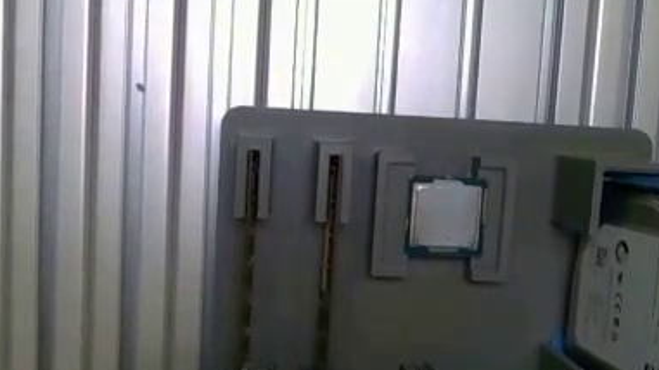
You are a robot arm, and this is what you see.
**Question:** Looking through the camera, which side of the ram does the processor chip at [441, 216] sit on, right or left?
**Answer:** Right.

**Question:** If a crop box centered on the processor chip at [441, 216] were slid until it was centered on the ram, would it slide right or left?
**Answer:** Left.

